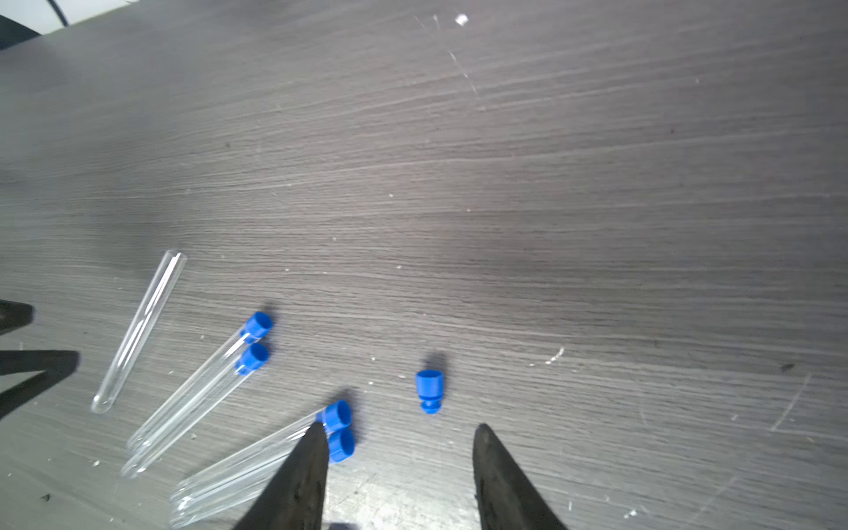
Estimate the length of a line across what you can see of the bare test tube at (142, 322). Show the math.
Real span: about 15.9 cm
Opposite edges: (98, 413), (178, 252)
Span in pixels = sqrt((178 - 98)^2 + (413 - 252)^2) = 180 px
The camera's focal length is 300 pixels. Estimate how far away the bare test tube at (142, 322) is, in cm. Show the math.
Depth = focal length * real span / span in pixels = 300 * 15.9 / 180 = 26.5 cm
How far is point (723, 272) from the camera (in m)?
0.145
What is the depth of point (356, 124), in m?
0.229
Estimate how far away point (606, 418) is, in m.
0.152
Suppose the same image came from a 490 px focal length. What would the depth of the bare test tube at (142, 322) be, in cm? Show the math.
Depth = focal length * real span / span in pixels = 490 * 15.9 / 180 = 43.3 cm
